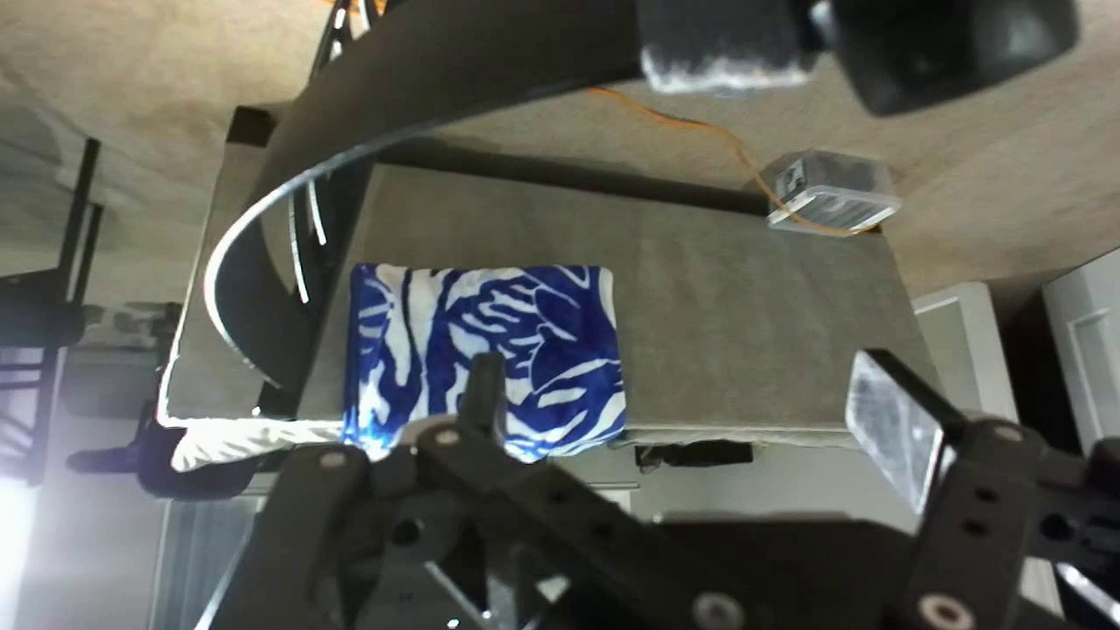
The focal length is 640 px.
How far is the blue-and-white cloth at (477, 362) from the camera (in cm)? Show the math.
True size ≈ 58.4 cm
Opposite edges: (348, 361), (619, 364)
Size in the image = sqrt((619 - 348)^2 + (364 - 361)^2) = 271 px
Distance from the camera = focal length * true size / size in the image = 640 * 58.4 / 271 = 137.9 cm
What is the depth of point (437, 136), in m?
1.719
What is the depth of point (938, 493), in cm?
9.3
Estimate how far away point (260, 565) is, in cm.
8.3
